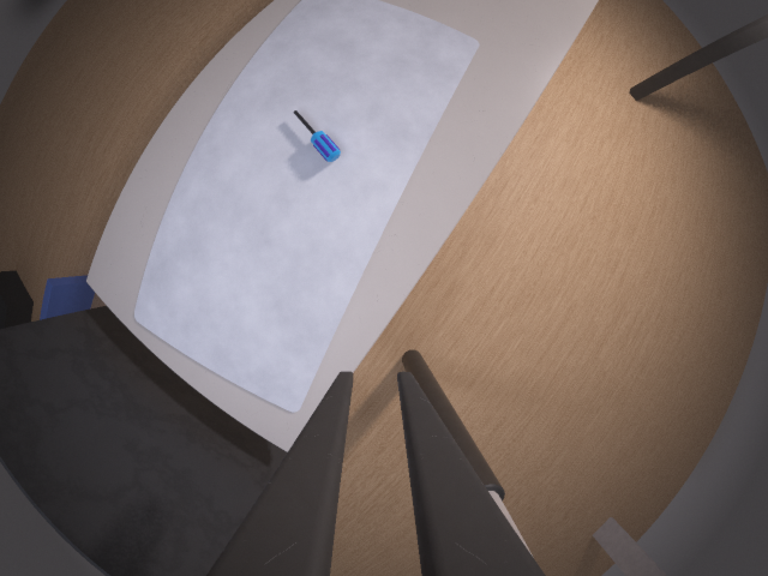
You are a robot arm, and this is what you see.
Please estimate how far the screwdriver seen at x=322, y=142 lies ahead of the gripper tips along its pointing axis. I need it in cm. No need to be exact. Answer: About 27 cm, forward only.
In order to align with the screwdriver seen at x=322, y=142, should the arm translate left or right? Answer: The screwdriver seen at x=322, y=142? left.
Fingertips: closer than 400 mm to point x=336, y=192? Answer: Yes.
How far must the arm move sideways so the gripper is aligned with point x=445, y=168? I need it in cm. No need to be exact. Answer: 10 cm to the right or so.
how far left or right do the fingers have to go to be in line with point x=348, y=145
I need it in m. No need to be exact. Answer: My estimate is 0.04 m to the left.
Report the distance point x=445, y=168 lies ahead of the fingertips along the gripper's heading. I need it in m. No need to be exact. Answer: I'd say 0.30 m.
